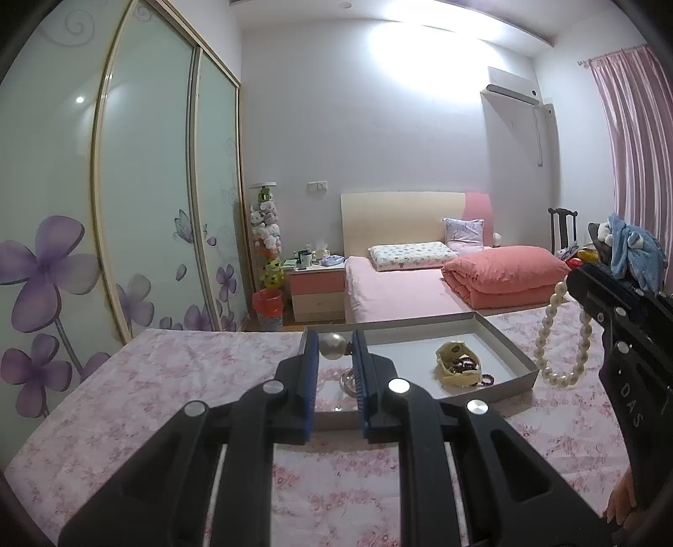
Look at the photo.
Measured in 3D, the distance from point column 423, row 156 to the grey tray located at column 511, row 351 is 7.2 feet.
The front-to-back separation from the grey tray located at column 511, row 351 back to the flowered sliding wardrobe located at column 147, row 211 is 2.0 feet.
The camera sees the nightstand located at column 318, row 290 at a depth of 6.7 feet.
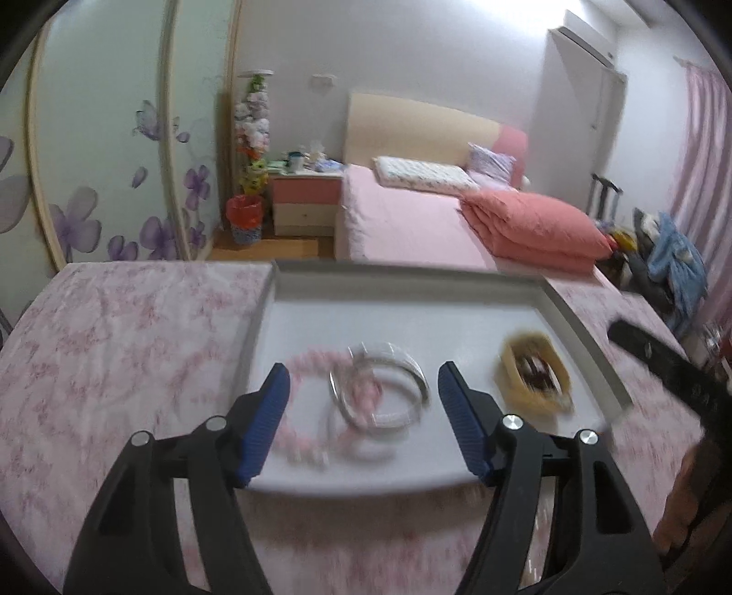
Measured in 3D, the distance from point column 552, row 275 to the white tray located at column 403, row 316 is 3.7 feet.
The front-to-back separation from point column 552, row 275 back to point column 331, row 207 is 2.3 feet.
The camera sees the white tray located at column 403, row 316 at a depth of 0.9 feet.
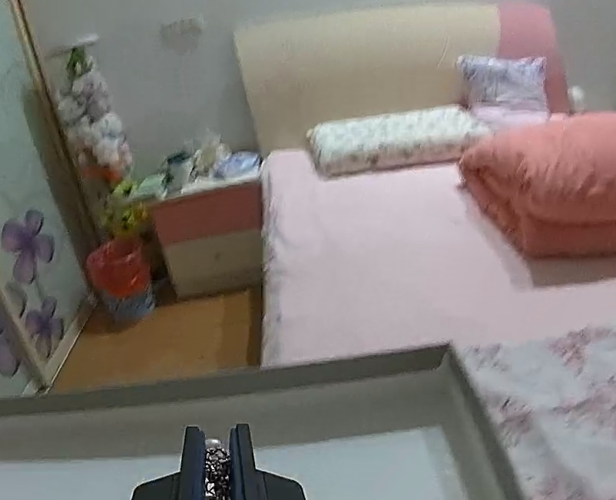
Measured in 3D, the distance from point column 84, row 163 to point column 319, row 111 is 3.4 feet.
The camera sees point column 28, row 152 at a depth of 5.5 feet.
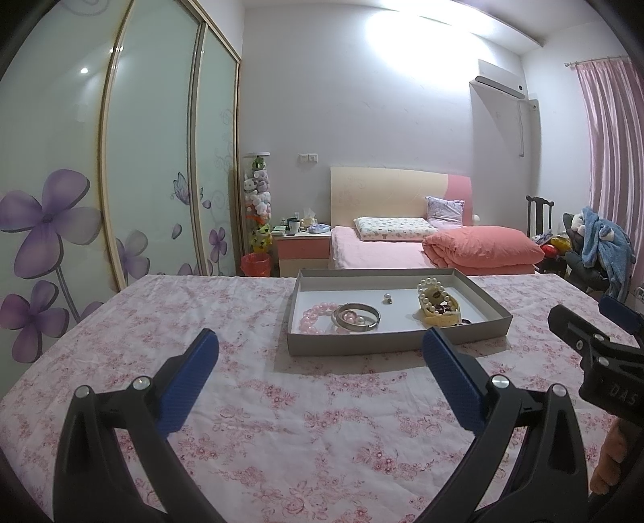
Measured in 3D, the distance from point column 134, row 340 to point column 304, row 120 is 7.4 feet.
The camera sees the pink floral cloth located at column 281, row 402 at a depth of 0.7 feet.
